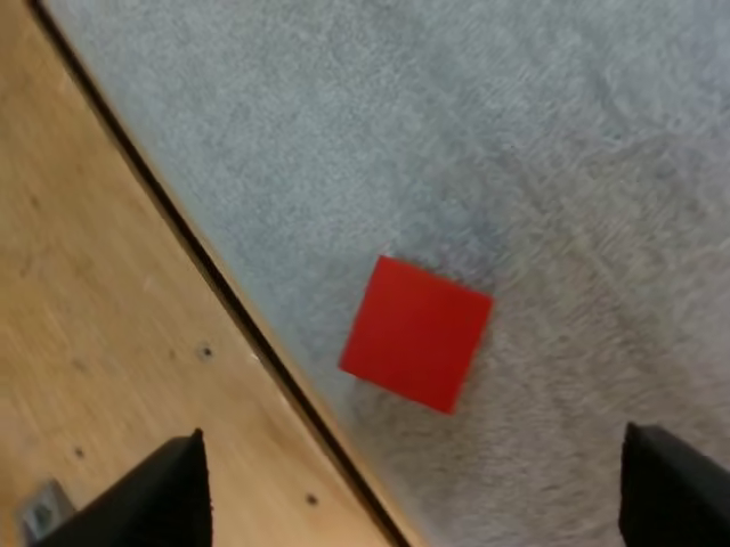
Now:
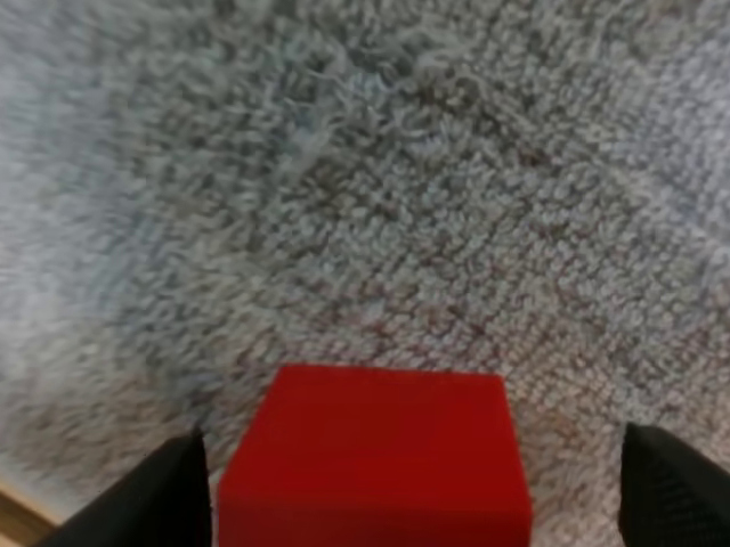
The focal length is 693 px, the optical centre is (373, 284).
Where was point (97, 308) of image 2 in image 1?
[321, 205]
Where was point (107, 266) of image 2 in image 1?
[335, 188]
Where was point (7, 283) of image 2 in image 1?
[287, 180]
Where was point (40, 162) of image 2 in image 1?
[327, 135]
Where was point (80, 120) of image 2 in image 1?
[353, 124]
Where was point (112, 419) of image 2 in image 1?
[303, 259]
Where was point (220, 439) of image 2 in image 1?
[349, 286]
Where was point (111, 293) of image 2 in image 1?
[331, 200]
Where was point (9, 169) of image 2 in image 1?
[313, 133]
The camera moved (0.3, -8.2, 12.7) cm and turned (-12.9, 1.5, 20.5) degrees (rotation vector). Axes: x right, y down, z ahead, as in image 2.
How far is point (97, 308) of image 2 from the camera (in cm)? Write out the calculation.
Same point in image 1: (321, 205)
Lens distortion: small
Corrected for the turn = (321, 205) rotated by (12.9, -1.5, -20.5) degrees = (246, 71)
Parallax in y = 71 - 308 = -237 px
Pixels from centre = 71 - 284 = -213 px
Depth = (focal length × move down - pixels from centre × move ahead) / parallax = (693 × (-8.2) - (-213) × 12.7) / (-237) = (-5682.6 - (-2705.1)) / (-237) = -2977.5 / (-237) = 12.6 cm
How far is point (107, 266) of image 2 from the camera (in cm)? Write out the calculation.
Same point in image 1: (335, 188)
Lens distortion: small
Corrected for the turn = (335, 188) rotated by (12.9, -1.5, -20.5) degrees = (253, 48)
Parallax in y = 48 - 266 = -218 px
Pixels from centre = 48 - 284 = -236 px
Depth = (focal length × move down - pixels from centre × move ahead) / parallax = (693 × (-8.2) - (-236) × 12.7) / (-218) = (-5682.6 - (-2997.2)) / (-218) = -2685.4 / (-218) = 12.3 cm
